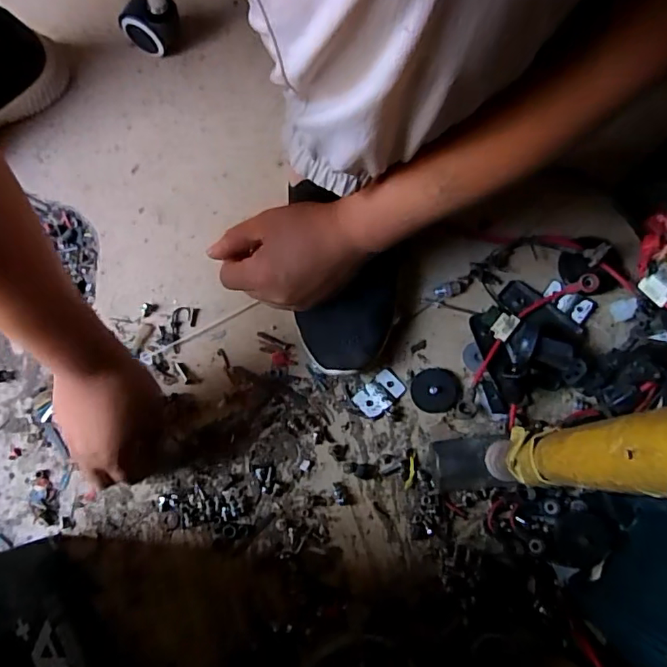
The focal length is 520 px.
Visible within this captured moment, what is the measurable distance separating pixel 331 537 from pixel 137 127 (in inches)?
17.70

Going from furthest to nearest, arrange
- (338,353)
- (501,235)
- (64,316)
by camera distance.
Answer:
(501,235), (338,353), (64,316)

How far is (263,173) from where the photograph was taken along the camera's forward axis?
0.53 metres

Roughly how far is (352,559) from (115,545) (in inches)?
8.09

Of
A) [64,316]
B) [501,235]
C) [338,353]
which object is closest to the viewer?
[64,316]

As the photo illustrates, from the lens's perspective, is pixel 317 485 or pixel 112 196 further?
pixel 112 196

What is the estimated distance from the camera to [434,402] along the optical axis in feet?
1.56

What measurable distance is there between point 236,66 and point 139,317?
29.1cm

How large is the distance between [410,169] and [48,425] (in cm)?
38.7

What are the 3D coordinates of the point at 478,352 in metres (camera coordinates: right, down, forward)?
(0.137, 0.018, 0.487)

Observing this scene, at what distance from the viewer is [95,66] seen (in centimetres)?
55.6

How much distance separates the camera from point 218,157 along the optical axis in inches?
20.86

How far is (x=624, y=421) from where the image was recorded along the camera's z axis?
0.668 ft

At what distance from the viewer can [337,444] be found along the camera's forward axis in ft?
1.54

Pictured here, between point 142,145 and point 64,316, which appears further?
point 142,145

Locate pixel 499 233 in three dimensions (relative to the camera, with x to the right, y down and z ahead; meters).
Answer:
(0.166, -0.100, 0.516)

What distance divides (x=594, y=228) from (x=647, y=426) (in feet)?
1.44

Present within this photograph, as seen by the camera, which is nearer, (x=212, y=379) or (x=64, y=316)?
(x=64, y=316)

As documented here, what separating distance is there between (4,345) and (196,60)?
13.96 inches

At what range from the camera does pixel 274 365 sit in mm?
484

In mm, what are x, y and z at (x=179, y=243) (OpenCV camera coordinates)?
(-152, -88, 508)

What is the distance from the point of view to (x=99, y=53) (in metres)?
0.56

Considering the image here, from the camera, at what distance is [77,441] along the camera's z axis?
380 mm
